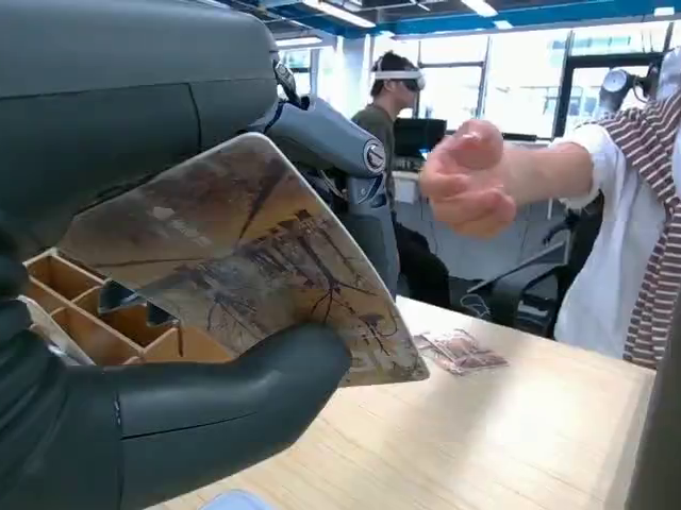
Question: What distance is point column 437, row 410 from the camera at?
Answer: Approximately 351 mm

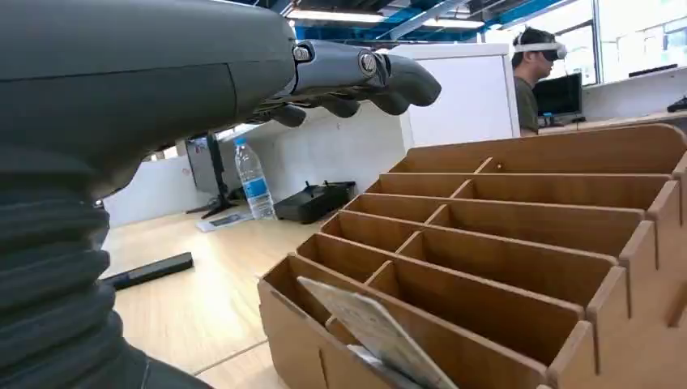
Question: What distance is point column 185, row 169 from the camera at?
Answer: Approximately 1461 mm

